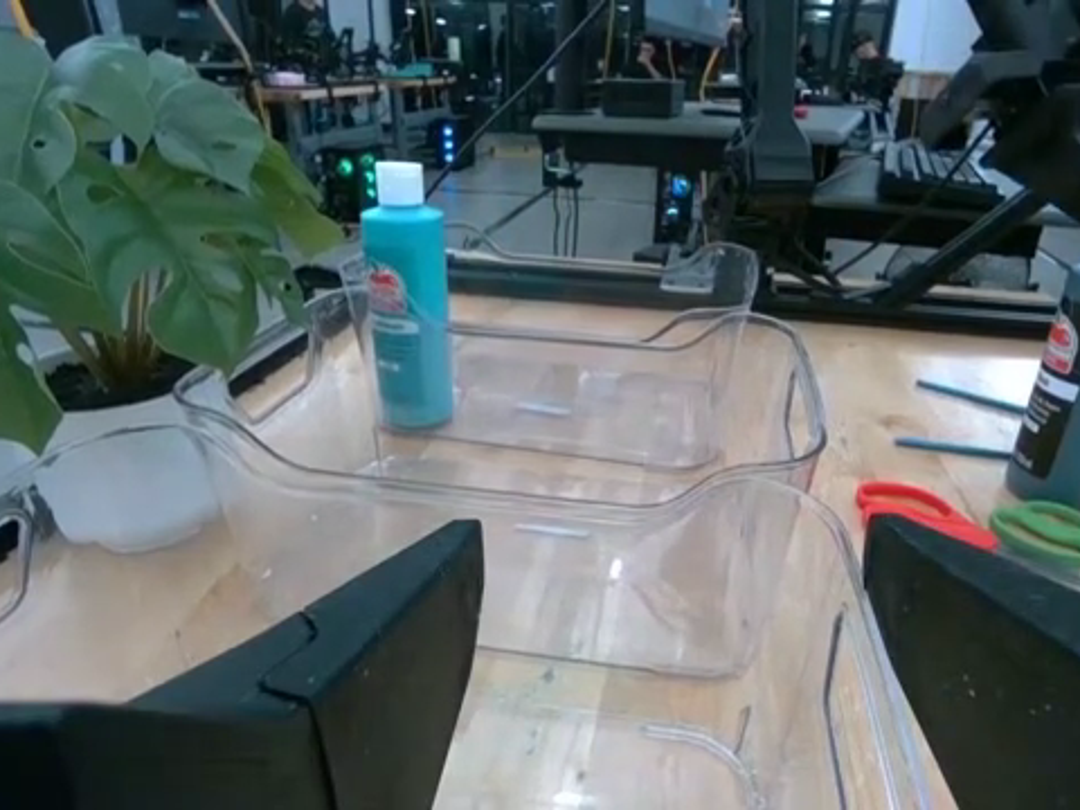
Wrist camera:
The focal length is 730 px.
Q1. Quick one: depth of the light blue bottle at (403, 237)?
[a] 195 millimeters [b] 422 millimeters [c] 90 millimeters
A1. [b]

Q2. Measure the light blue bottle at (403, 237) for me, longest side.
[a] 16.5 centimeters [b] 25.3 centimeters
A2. [a]

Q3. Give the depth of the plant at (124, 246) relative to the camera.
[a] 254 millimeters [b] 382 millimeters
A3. [a]

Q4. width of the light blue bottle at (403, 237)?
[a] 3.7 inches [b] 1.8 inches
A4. [b]

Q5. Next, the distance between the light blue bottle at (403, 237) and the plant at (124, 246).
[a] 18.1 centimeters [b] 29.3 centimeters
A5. [a]

